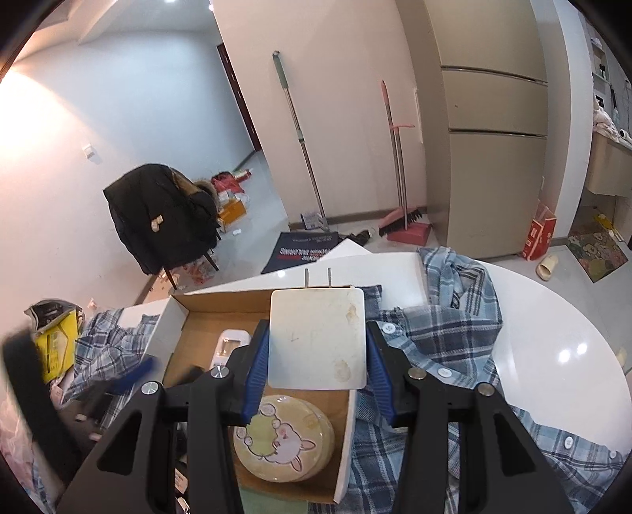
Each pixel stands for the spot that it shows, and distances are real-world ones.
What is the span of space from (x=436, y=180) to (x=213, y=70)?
370.1 centimetres

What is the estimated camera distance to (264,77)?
3.368 feet

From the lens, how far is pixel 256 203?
232.0cm

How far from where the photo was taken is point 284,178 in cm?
146.4

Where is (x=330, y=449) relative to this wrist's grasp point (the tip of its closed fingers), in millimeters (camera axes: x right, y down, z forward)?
(10, 95, 7)

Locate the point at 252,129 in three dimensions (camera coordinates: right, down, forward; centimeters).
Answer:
(-107.1, -231.4, 363.8)

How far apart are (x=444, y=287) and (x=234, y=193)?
7.860 ft

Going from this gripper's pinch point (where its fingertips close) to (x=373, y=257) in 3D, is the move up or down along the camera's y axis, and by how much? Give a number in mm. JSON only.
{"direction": "up", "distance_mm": 45}

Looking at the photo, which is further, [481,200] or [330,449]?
[481,200]

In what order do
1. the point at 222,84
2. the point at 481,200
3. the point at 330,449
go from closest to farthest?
1. the point at 330,449
2. the point at 481,200
3. the point at 222,84

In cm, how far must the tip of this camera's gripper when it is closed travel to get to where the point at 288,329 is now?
2.4

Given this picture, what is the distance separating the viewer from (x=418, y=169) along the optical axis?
1.285 meters

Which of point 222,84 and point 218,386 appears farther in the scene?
point 222,84

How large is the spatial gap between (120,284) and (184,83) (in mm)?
2500

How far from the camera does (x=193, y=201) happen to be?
46.94 inches

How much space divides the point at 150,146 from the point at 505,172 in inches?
106.70

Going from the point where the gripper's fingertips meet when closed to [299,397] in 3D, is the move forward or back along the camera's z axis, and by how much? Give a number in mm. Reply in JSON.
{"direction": "forward", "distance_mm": 67}

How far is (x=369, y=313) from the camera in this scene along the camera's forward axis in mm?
244

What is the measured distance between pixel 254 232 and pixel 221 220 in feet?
1.171

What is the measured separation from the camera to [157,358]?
23.9cm

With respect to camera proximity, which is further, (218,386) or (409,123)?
(409,123)

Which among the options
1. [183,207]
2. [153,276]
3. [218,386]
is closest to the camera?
[218,386]

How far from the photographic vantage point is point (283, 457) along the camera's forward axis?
12.5 centimetres

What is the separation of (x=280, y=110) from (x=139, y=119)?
5.294 ft

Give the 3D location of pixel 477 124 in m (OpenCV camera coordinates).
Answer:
(0.615, -0.530, 0.653)

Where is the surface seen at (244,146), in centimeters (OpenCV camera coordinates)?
(-116.9, -193.4, 356.1)

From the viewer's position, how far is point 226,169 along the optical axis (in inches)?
120.78
